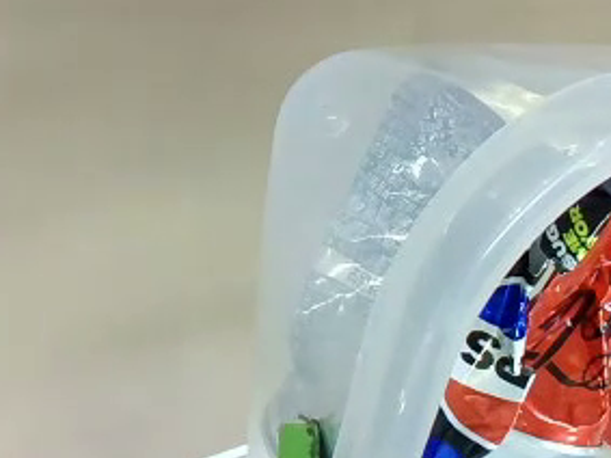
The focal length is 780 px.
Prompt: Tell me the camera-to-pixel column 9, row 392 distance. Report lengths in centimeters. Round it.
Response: 39

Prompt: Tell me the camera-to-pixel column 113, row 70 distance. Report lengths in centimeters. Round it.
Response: 34

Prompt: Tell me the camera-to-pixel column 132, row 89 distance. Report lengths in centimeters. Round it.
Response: 35

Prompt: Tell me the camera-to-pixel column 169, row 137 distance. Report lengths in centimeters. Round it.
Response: 37

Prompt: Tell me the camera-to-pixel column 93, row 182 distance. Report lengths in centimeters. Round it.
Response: 36

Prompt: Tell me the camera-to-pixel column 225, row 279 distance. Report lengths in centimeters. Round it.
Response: 42

